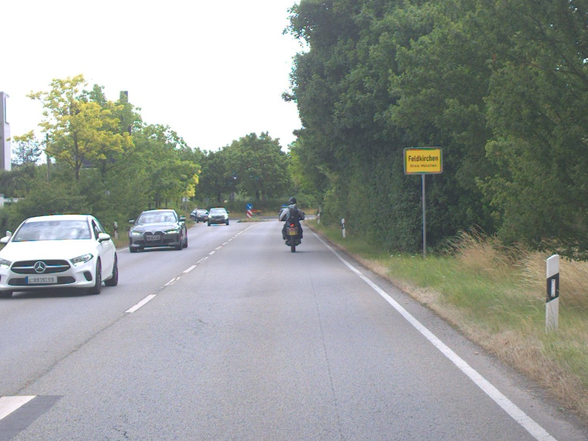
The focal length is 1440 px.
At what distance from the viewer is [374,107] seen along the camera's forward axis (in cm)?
4066

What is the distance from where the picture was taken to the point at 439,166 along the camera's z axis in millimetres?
36644

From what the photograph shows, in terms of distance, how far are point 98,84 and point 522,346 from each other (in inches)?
1888

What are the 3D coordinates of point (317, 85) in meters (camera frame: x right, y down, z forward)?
(0.73, -4.12, 44.13)

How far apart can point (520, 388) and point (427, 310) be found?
8465 millimetres

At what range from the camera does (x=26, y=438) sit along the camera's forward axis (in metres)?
9.18

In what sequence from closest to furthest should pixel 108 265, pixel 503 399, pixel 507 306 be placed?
pixel 503 399 → pixel 507 306 → pixel 108 265

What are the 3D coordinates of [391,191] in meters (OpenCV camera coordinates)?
(3.04, -0.89, 44.86)

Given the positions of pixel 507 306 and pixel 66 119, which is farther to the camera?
pixel 66 119

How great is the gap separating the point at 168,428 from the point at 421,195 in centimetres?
2973

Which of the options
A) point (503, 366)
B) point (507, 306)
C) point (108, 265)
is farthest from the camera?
point (108, 265)

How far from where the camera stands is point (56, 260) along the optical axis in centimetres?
2494

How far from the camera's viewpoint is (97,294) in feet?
81.5

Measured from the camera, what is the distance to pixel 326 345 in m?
15.3

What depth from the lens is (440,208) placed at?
38308mm

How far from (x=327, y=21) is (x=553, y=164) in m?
25.4

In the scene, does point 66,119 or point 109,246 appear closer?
point 109,246

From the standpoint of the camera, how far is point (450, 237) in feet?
127

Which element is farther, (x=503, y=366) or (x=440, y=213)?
(x=440, y=213)

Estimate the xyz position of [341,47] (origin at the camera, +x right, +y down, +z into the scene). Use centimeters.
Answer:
(153, -552, 4617)

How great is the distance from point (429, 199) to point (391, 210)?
20.8 feet

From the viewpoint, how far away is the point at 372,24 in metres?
44.1

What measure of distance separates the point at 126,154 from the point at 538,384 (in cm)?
5983
